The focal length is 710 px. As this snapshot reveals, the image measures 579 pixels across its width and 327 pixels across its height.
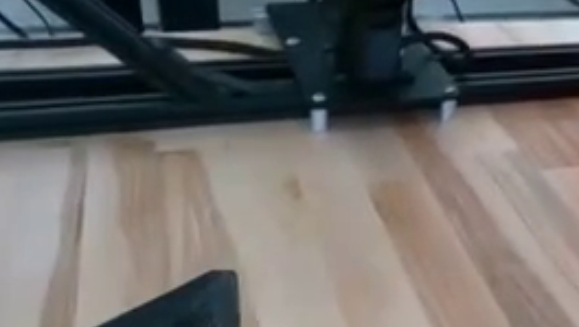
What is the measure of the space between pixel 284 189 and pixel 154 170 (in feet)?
0.29

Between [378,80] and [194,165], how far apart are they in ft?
0.52

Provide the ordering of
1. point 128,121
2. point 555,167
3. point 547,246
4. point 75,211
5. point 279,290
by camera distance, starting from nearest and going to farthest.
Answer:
point 279,290
point 547,246
point 75,211
point 555,167
point 128,121

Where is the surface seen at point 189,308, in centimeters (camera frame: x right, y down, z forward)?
(-1.2, 1.9, 9.5)

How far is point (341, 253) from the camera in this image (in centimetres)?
43.2

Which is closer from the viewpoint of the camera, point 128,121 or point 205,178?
point 205,178

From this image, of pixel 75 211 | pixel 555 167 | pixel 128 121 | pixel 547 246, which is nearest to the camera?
pixel 547 246

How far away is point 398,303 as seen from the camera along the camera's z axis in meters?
0.39

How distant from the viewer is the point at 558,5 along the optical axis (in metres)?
3.32

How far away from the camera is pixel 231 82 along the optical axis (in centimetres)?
56.1

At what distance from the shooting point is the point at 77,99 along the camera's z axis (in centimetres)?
54.9

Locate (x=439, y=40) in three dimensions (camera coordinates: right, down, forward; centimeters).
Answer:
(13.5, -11.0, 62.8)

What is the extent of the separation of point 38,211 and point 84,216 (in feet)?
0.09

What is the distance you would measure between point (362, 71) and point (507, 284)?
0.737 feet

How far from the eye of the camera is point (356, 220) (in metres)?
0.46

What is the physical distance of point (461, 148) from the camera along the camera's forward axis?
535mm

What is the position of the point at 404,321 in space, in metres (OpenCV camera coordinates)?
(0.063, 0.086, 0.381)

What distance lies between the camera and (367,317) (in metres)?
0.39

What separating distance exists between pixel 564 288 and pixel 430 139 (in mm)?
180

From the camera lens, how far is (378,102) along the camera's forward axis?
1.821ft

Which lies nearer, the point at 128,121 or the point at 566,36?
the point at 128,121

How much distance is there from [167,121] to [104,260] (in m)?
0.15
